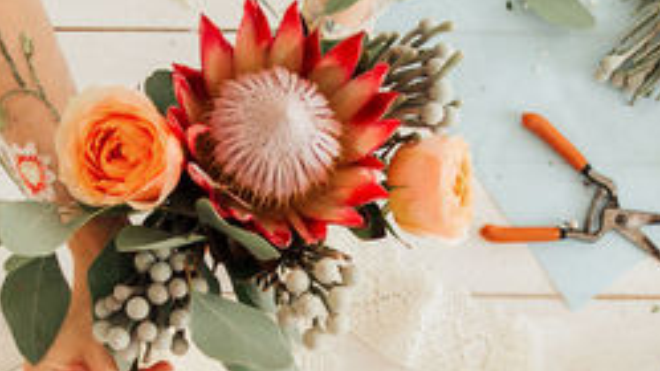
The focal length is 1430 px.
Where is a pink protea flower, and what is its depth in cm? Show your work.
Location: (284, 125)
Opposite edges: (205, 17), (353, 226)
Span in the image = √((353 − 205)² + (226 − 17)²) = 256 px
Real span ≈ 12.2 cm
Depth = focal length × real span / span in the image = 1430 × 12.2 / 256 = 68.1 cm
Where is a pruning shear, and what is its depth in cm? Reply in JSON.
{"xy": [597, 205], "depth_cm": 105.7}
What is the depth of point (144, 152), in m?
0.648
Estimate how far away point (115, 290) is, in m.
0.720
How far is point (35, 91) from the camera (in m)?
0.771
